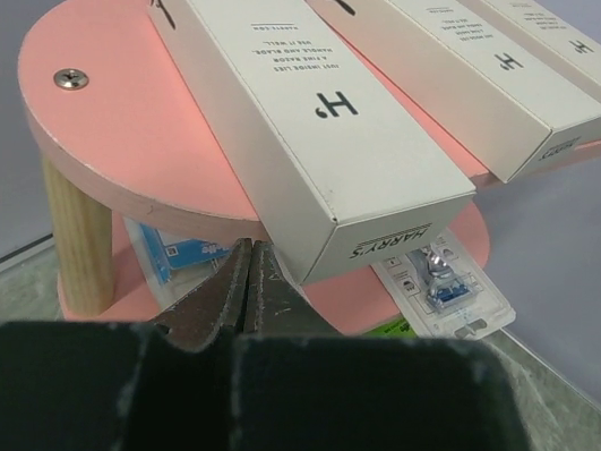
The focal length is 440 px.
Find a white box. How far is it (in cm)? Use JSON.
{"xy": [350, 188], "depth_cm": 12.4}
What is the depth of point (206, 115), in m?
0.18
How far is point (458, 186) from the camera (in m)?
0.14
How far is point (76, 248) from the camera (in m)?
0.23
